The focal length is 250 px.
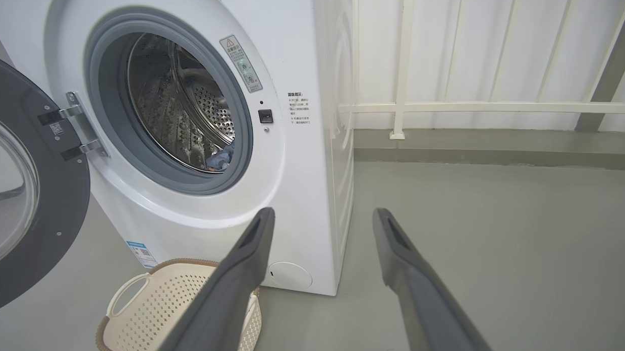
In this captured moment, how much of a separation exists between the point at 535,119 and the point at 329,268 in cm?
121.9

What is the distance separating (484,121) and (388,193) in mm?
640

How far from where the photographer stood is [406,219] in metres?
0.791

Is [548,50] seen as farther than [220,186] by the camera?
Yes

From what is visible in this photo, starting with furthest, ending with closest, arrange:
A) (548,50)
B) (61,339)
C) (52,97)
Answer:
(548,50), (61,339), (52,97)

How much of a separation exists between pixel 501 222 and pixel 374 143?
0.576 metres

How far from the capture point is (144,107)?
0.574 metres

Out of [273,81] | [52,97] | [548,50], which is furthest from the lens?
[548,50]

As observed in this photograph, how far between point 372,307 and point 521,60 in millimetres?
1075

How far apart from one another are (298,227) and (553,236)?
733 millimetres

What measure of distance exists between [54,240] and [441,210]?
3.211 feet

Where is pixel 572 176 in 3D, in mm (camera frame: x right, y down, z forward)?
(996, 2, 896)

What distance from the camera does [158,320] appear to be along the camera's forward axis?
552 millimetres

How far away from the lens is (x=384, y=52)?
3.305ft

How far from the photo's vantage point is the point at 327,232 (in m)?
0.457

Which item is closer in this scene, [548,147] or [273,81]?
[273,81]

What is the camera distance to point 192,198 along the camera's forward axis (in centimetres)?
52.0

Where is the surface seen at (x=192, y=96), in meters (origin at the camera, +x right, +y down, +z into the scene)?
(-0.359, -0.236, 0.737)

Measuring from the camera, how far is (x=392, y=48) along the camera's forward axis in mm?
994

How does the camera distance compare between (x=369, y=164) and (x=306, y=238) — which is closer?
(x=306, y=238)

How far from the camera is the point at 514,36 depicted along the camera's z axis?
887 mm

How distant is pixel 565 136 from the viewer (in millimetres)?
1042

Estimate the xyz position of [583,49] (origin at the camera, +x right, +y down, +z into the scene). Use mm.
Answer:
(1016, -474, 854)
